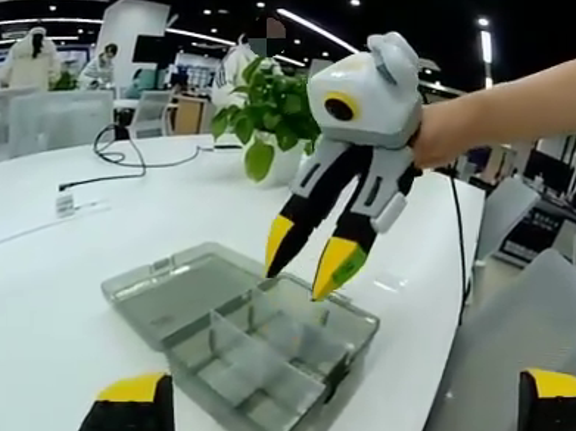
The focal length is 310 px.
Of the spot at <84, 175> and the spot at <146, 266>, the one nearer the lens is the spot at <146, 266>.
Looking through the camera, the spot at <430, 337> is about 0.32 meters away.
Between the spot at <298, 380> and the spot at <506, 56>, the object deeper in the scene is the spot at <506, 56>.
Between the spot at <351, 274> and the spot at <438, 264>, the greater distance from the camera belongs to the spot at <438, 264>.
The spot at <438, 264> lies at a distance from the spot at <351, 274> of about 0.39 meters.
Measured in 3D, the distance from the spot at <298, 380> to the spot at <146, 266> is 0.21 meters.
